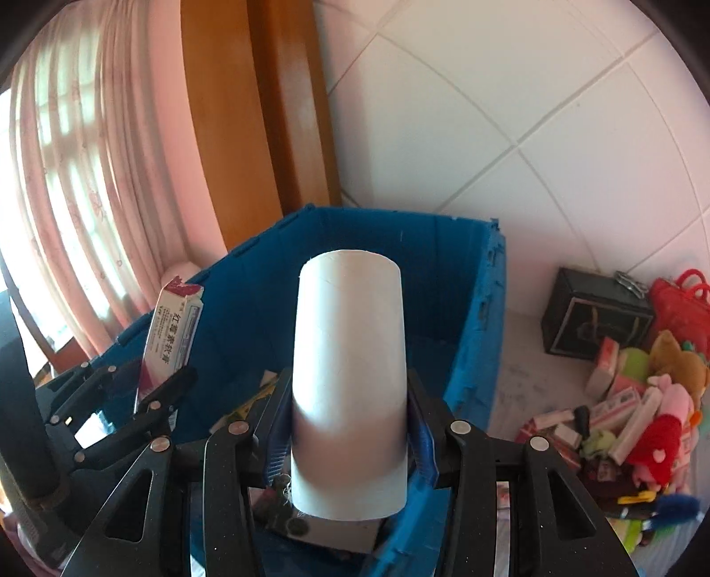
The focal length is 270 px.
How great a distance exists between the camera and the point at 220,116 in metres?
0.522

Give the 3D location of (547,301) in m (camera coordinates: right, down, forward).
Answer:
(0.509, -0.003, 0.574)

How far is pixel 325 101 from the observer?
492 millimetres

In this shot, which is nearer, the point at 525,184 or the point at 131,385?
the point at 131,385

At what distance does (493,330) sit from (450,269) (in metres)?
0.293

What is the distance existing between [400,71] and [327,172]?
299 mm

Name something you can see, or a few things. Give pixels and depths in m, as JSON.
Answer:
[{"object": "white tube", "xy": [351, 377], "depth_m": 0.090}]

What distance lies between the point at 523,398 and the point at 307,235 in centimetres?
55.4

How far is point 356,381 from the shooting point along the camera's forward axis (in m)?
0.089

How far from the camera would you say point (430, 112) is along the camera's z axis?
0.467 metres

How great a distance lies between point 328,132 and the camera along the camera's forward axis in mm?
533

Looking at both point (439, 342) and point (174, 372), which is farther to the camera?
point (439, 342)

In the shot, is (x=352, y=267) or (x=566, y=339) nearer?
(x=352, y=267)

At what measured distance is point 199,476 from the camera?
62mm

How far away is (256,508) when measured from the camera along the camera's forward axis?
0.258 m

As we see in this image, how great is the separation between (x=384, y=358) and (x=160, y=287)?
4.175 ft

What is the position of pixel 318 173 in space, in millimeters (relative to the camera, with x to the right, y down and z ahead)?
(-72, -292, 570)

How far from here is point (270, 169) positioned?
564 mm
